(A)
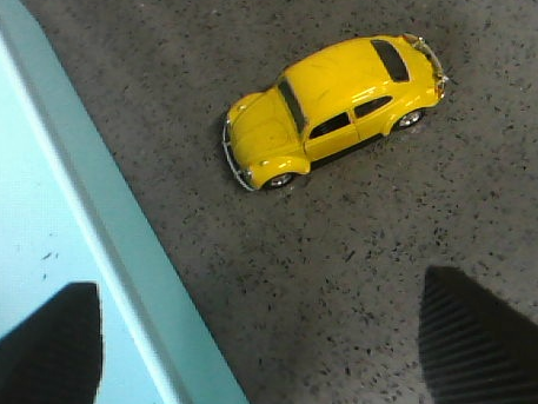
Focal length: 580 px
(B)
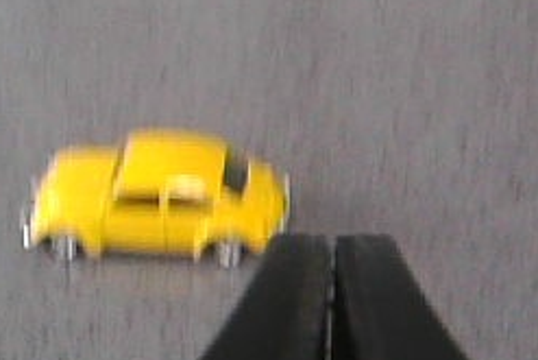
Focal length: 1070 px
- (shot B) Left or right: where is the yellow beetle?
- Left
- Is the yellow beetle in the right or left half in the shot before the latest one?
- Right
